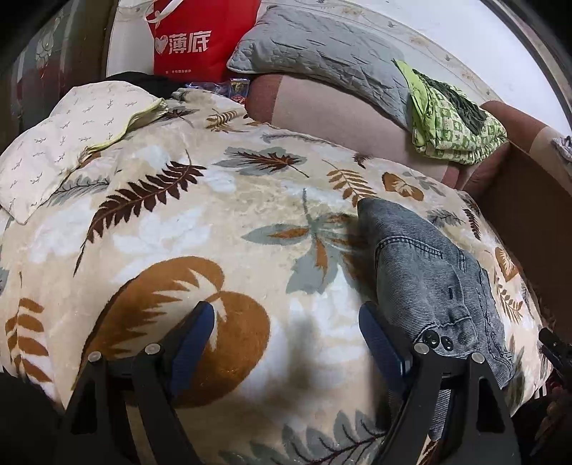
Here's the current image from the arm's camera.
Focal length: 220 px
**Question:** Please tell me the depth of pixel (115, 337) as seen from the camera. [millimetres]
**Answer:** 106 mm

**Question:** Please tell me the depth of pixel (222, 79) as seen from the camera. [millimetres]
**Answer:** 512 mm

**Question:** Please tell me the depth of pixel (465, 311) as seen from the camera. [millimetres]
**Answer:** 139 mm

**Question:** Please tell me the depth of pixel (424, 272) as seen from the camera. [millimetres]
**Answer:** 162 mm

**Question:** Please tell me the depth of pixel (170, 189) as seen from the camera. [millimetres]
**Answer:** 231 mm

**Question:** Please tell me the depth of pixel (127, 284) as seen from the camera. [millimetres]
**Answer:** 136 mm

